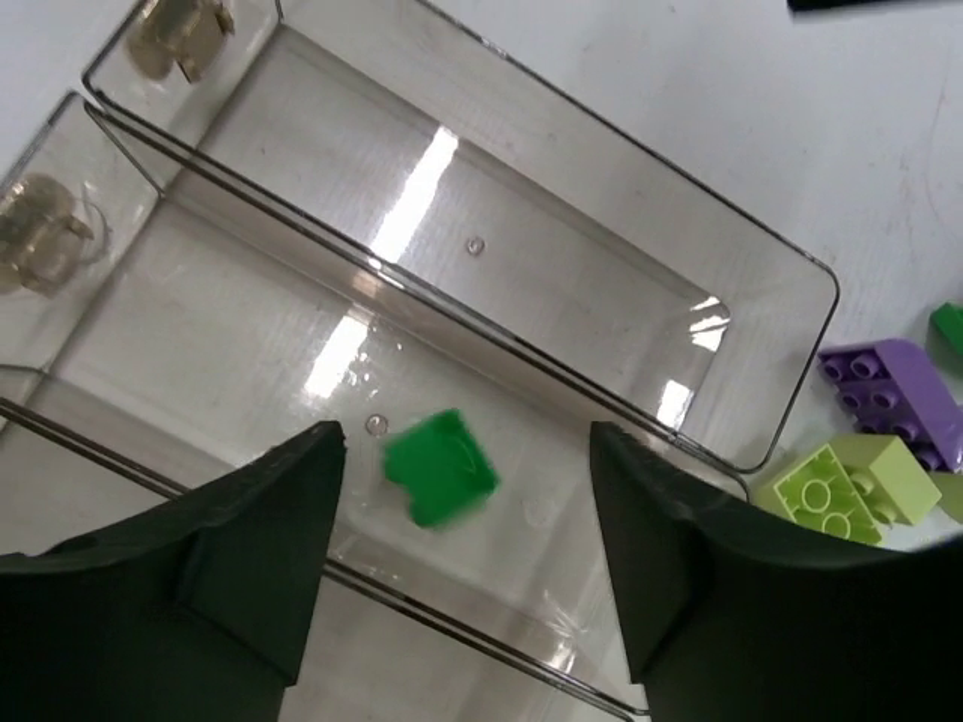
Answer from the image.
Prompt: Putting the green brick seen at column 884, row 470 and the dark green lego seen at column 437, row 459 in a lunchbox without changing their sideways order in the image, on which side does the green brick seen at column 884, row 470 end up: right or left?
Response: right

Prompt: If the photo were mistakenly rotated 180 degrees and then flipped top-to-bottom, which side of centre would the green brick seen at column 884, row 470 be on, left or right?
Response: left

Prompt: Suppose a coordinate system puts the purple lego seen at column 891, row 390 at a lower x than the dark green lego seen at column 437, row 459. Toward which image side, right or left, does x increase?
Response: left

